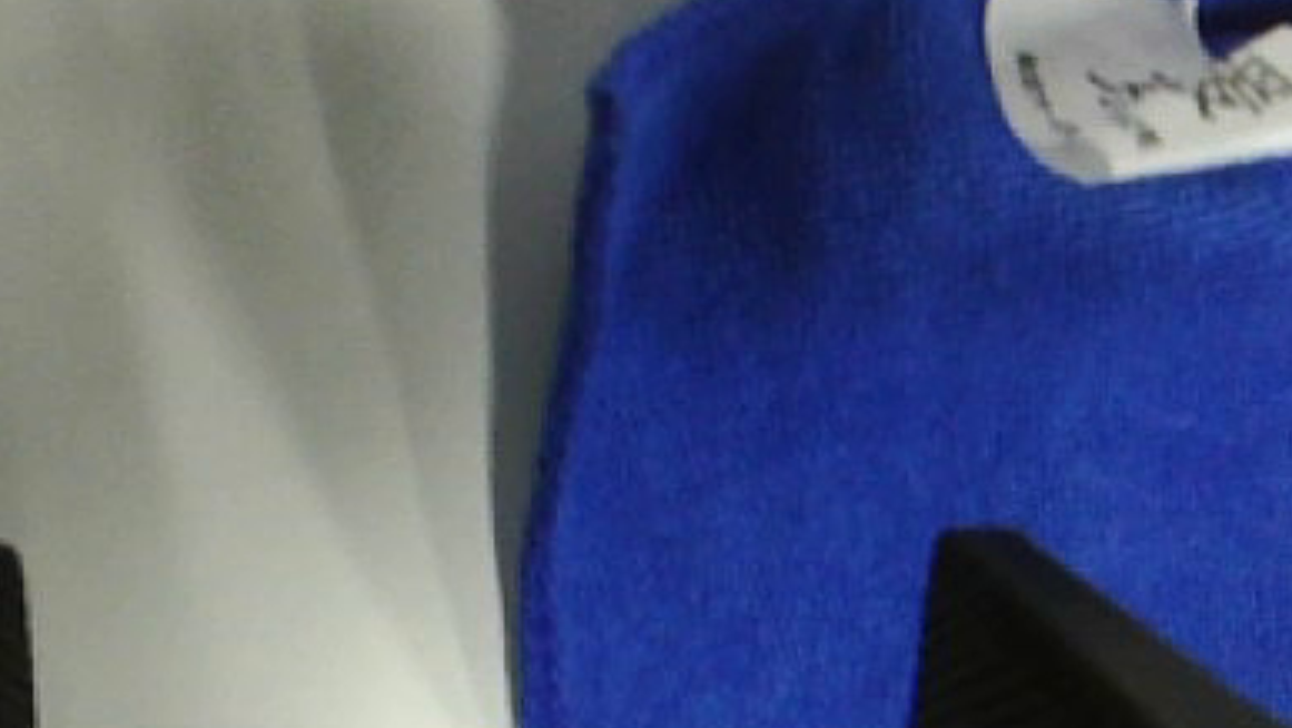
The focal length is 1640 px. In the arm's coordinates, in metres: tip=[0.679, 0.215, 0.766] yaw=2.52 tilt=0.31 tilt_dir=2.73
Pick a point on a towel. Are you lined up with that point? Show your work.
Towel: pixel (916, 499)
Going straight down, the gripper lands at: (349, 453)
Gap right in the picture ≈ 0.061 m
Gap up in the picture ≈ -0.012 m
Picture right, in the arm's axes = (cos(yaw), sin(yaw)) = (cos(2.52), sin(2.52)) = (-0.813, 0.582)
Picture up, in the arm's axes = (-sin(yaw), cos(yaw)) = (-0.582, -0.813)
Move = gap right * picture right + gap up * picture up = 0.061 * (-0.813, 0.582) + (-0.012) * (-0.582, -0.813) = (-0.043, 0.045) m
New position = tip + move = (0.679, 0.215) + (-0.043, 0.045) = (0.636, 0.260) m
Length of the move = sqrt((-0.043)^2 + 0.045^2) = 0.062 m
Lined up (within 0.02 m)? 0.062 >= 0.02, so no
